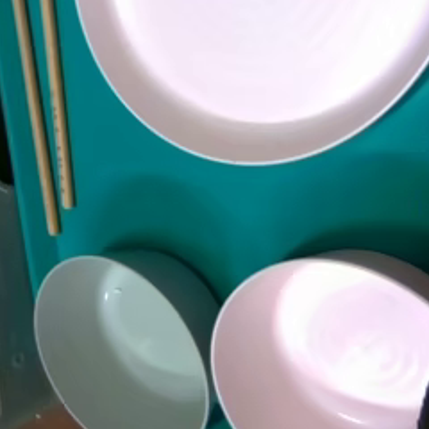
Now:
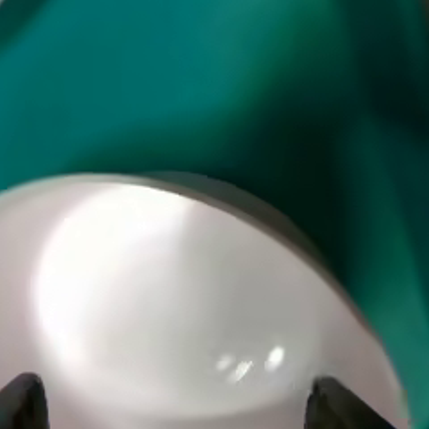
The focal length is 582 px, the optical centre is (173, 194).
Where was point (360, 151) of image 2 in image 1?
out of view
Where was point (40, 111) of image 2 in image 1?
[327, 192]
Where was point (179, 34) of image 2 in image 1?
out of view
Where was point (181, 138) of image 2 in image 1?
[412, 241]
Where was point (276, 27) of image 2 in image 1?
out of view
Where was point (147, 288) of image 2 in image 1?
[357, 315]
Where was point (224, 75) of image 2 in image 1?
out of view
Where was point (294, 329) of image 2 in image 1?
out of view
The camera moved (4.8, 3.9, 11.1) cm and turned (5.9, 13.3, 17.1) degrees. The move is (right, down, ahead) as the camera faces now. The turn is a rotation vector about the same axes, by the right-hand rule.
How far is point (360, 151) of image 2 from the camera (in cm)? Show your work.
Same point in image 1: out of view, so can't triangulate
Depth by eye ≈ 14.5 cm
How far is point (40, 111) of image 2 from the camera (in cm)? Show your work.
Same point in image 1: (327, 192)
Lens distortion: small
Corrected for the turn = (327, 192) rotated by (-5.9, -13.3, -17.1) degrees = (192, 226)
Shift in x = 192 − 40 = 152 px
Pixels from centre = 192 − 173 = 19 px
Depth = (focal length × move right − pixels from centre × move ahead) / shift = (582 × 4.8 − 19 × 11.1) / 152 = (2793.6 − 210.9) / 152 = 2582.7 / 152 = 17.0 cm
